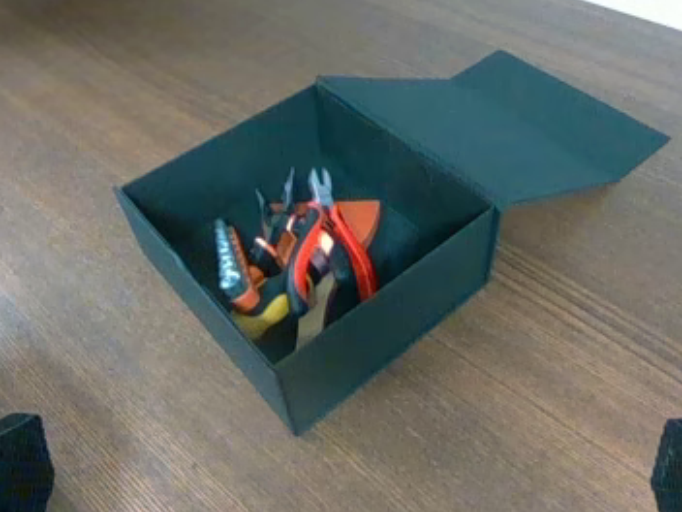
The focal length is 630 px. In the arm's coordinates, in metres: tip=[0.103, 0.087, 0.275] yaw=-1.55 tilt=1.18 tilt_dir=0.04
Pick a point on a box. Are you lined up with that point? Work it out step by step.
Box: at (479, 142)
Where the gripper would land if lowered vertically: below the image
Error right in the image ~ 0.086 m
Error up in the image ~ 0.342 m
Image right, in the arm's axes = (cos(yaw), sin(yaw)) = (cos(-1.55), sin(-1.55)) = (0.021, -1.000)
Image up, in the arm's axes = (-sin(yaw), cos(yaw)) = (1.000, 0.021)
Move = error right * image right + error up * image up = 0.086 * (0.021, -1.000) + 0.342 * (1.000, 0.021) = (0.344, -0.079) m
Goal = tip + move = (0.103, 0.087) + (0.344, -0.079) = (0.447, 0.008) m
Length of the move = sqrt(0.344**2 + (-0.079)**2) = 0.353 m
Lined up (within 0.02 m)? 0.353 >= 0.02, so no
